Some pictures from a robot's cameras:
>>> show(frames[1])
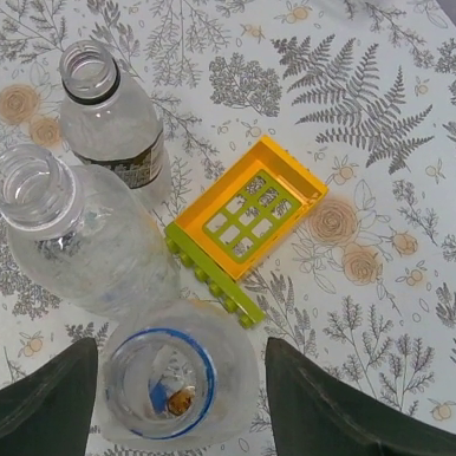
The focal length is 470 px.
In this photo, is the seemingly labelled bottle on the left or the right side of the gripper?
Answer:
Left.
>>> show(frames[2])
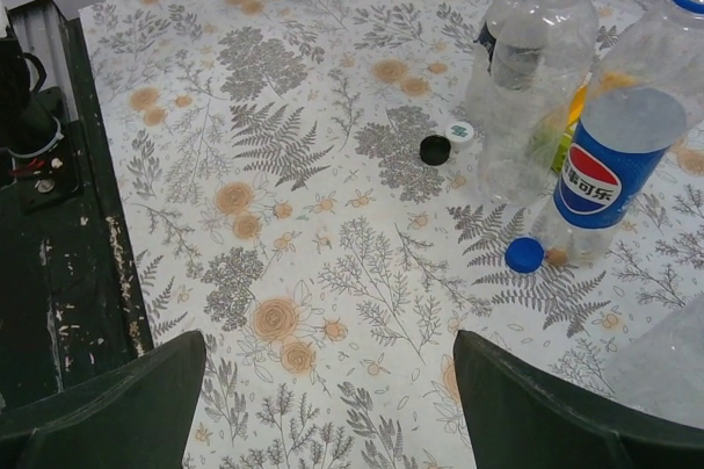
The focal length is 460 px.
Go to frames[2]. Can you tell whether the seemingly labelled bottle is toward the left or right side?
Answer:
Right.
